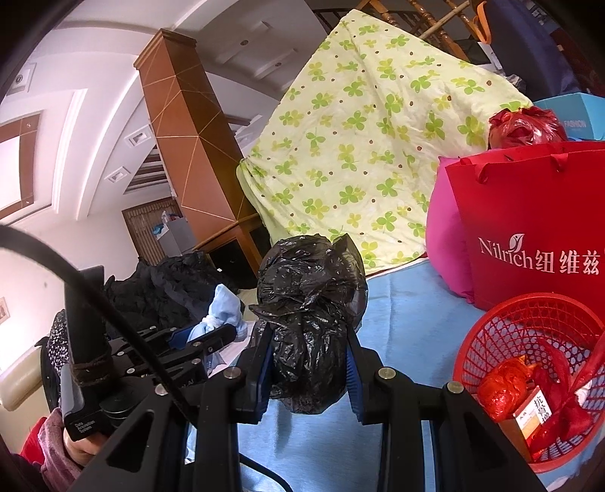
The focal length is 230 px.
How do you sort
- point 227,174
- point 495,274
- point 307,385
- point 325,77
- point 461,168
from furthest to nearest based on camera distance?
point 227,174
point 325,77
point 495,274
point 461,168
point 307,385

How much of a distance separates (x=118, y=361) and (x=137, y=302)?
90.5cm

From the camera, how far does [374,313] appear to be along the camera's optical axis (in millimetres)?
638

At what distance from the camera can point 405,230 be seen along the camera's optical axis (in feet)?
3.14

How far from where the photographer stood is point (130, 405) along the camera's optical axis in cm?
8.5

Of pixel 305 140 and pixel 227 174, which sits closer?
pixel 305 140

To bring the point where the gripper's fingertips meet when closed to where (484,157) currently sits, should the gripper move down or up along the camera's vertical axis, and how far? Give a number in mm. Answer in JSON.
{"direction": "up", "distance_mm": 249}

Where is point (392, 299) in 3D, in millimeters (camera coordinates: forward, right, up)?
(663, 259, -98)

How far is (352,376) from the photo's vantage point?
0.09 m

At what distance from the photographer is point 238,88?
2.40m

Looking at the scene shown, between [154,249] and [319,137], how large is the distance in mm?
4248

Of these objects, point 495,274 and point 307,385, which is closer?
point 307,385

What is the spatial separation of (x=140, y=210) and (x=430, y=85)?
505.7 cm

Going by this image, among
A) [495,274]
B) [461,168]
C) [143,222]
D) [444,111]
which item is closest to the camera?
[461,168]

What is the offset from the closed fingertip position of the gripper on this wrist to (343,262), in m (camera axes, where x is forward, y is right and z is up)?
(0.010, 0.022, 0.039)

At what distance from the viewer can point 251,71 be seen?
7.680 feet

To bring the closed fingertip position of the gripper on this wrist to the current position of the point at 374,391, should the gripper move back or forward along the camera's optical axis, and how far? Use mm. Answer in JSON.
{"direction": "back", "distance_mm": 61}

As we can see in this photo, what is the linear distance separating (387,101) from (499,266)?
2.590ft

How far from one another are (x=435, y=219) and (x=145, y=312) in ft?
3.65

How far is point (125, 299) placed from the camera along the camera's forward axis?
77.2cm

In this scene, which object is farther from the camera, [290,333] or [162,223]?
[162,223]

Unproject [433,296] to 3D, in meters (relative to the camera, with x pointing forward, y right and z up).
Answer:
(0.566, 0.346, -0.082)

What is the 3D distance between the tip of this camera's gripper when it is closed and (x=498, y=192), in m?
0.33

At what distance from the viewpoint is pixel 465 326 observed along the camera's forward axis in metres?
0.41

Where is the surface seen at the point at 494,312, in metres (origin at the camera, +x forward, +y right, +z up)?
(0.226, 0.245, -0.060)

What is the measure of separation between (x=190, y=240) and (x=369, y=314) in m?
4.16

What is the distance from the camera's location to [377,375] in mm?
73
